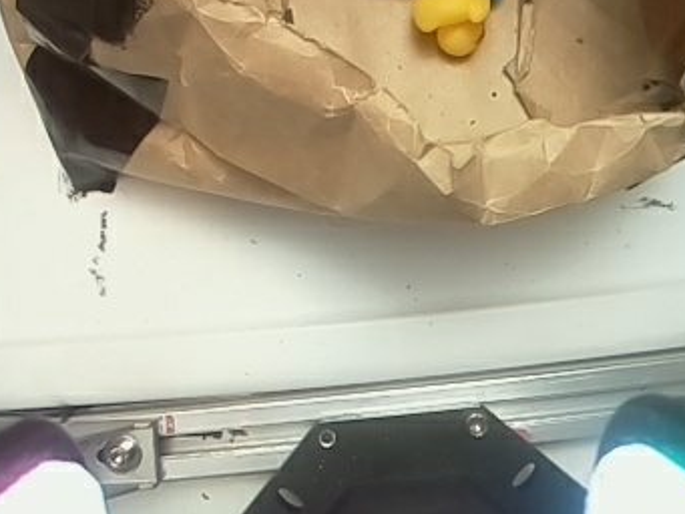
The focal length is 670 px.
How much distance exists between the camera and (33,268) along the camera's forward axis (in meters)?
0.278

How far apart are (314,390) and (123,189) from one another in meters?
0.118

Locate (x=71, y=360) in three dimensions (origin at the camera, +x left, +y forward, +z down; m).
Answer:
(0.115, 0.278, 0.044)

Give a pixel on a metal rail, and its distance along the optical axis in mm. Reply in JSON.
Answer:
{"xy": [559, 404], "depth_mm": 284}

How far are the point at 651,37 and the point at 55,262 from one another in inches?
10.84

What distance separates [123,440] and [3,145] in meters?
0.137

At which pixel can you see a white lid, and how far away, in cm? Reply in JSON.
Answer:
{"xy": [318, 294], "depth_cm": 28.1}

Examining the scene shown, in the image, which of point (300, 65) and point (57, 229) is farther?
point (57, 229)

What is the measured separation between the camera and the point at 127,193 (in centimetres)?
27.9

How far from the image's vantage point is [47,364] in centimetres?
27.7

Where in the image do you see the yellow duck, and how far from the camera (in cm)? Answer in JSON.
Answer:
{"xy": [450, 15], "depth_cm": 26.8}

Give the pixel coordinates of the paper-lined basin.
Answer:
[318, 163]

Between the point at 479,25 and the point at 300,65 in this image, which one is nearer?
the point at 300,65

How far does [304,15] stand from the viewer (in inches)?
11.14

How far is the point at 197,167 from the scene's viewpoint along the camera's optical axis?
9.25 inches

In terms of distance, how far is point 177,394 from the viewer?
0.916ft

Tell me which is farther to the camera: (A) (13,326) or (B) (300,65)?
(A) (13,326)

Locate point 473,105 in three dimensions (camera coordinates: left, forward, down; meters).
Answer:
(-0.057, 0.285, -0.065)

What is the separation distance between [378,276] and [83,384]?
0.436 feet

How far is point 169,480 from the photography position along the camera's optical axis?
27.9 centimetres

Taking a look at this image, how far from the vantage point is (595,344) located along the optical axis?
283 mm
